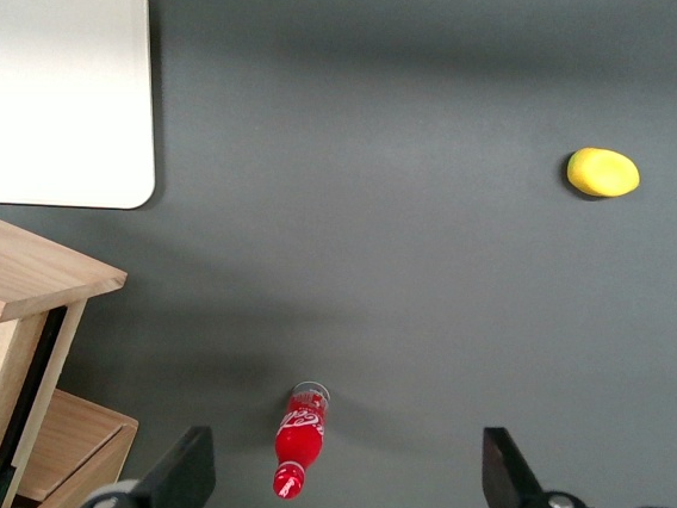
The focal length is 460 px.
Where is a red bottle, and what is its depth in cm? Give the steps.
Position in the image: (299, 444)
Endpoints: (275, 435), (322, 445)
Size in pixels = √((322 - 275)² + (445 - 435)²) = 48 px
Actual size ≈ 5.2 cm
Depth = focal length × actual size / size in pixels = 460 × 5.2 / 48 = 49.8 cm
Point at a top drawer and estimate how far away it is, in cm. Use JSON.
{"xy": [44, 276], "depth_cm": 33.7}
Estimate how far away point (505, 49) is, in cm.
54.2
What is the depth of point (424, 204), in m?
0.57
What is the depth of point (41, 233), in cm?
56.6
